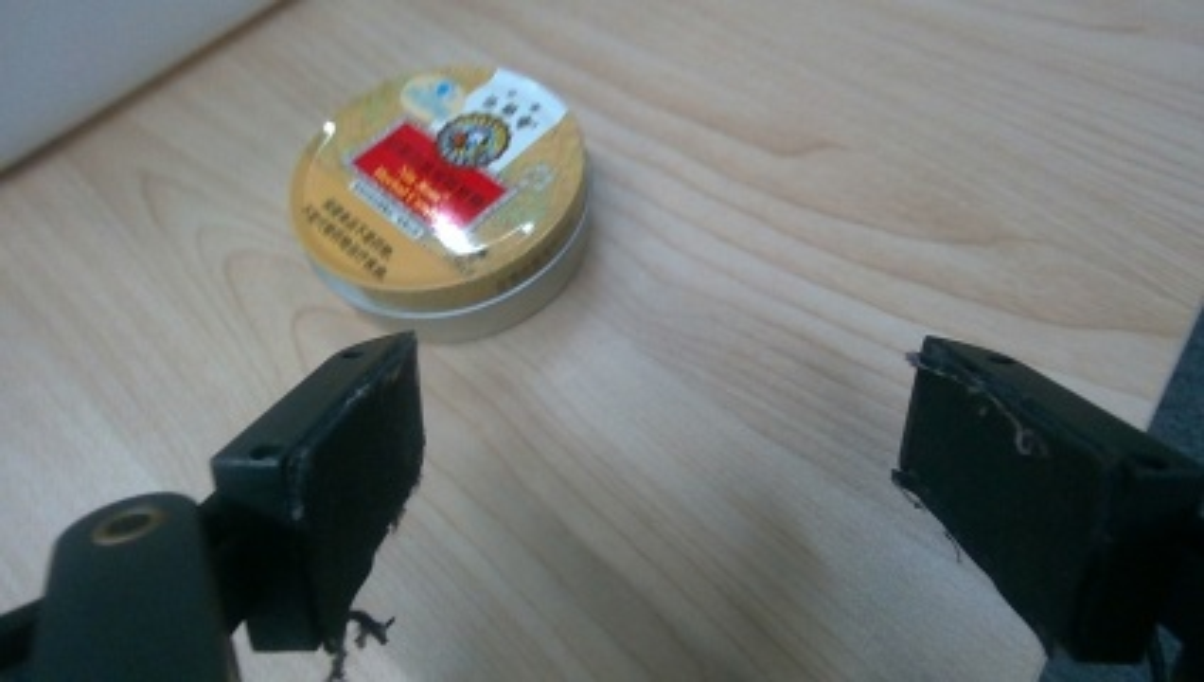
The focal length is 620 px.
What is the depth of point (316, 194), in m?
0.14
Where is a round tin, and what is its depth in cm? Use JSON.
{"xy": [435, 203], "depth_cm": 13.9}
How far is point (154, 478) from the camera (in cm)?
13.5
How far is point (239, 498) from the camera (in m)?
0.06
